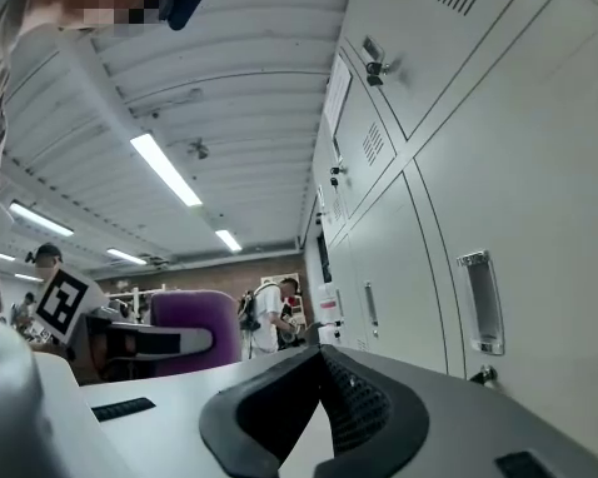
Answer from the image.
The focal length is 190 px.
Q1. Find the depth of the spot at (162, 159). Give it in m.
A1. It's roughly 1.494 m from the lens.

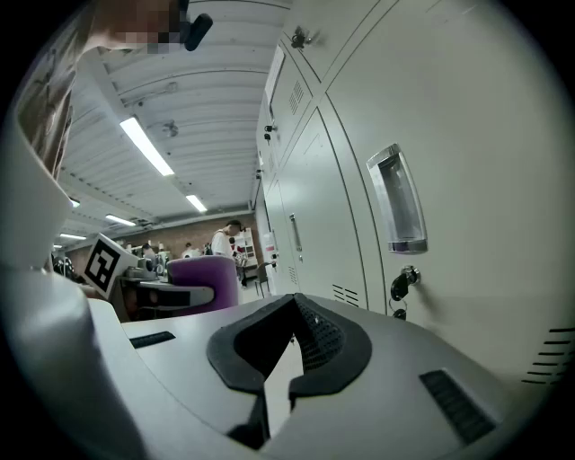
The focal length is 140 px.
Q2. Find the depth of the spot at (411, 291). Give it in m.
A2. It's roughly 0.105 m from the lens.

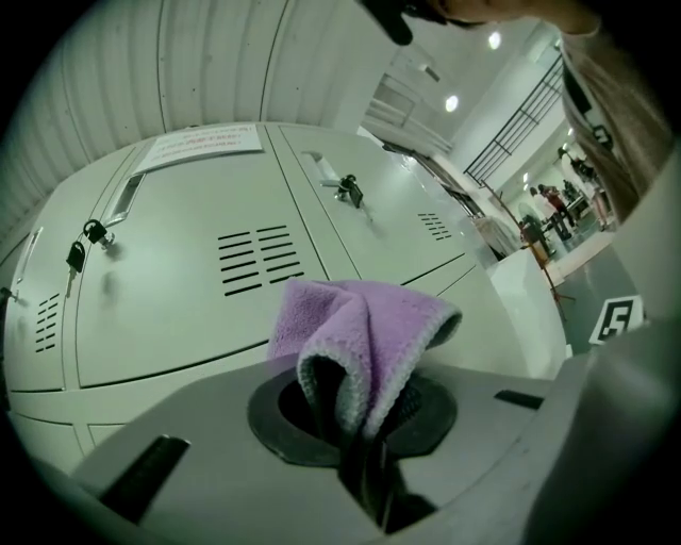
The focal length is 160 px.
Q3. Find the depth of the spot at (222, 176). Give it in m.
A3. It's roughly 0.157 m from the lens.

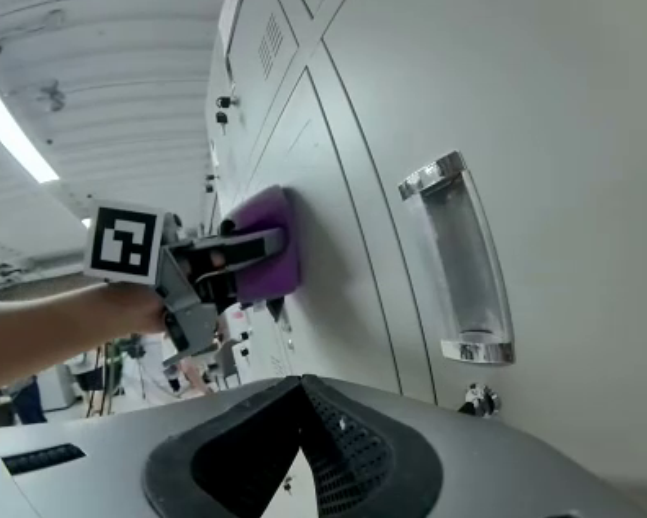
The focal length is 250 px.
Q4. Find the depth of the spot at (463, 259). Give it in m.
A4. It's roughly 0.117 m from the lens.

